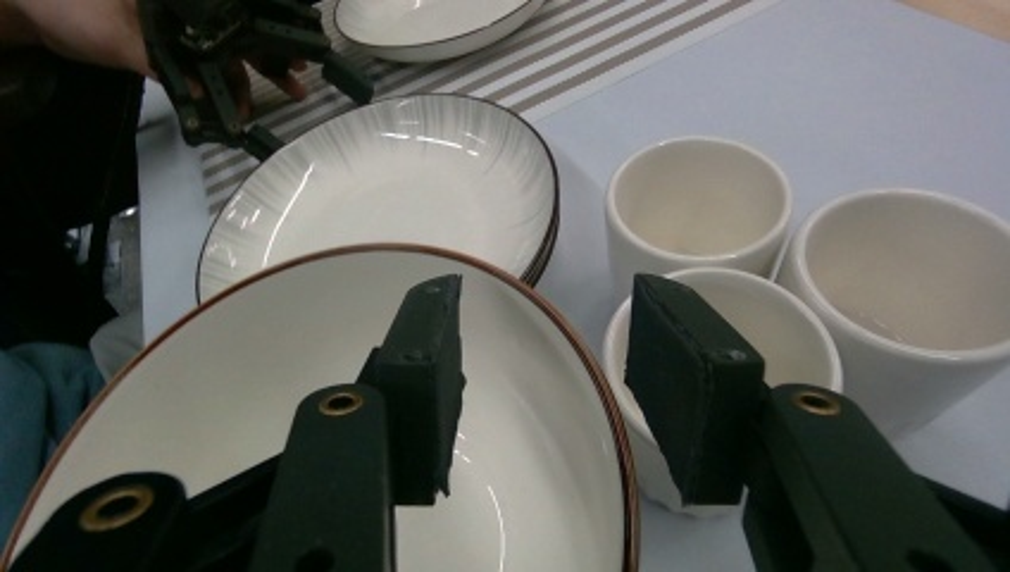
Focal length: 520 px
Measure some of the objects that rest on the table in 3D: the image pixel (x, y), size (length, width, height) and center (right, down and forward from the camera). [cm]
- white ceramic cup: [677, 203], [6.2, 5.9, 6.9], [7.2, -1.2, 20.6] cm

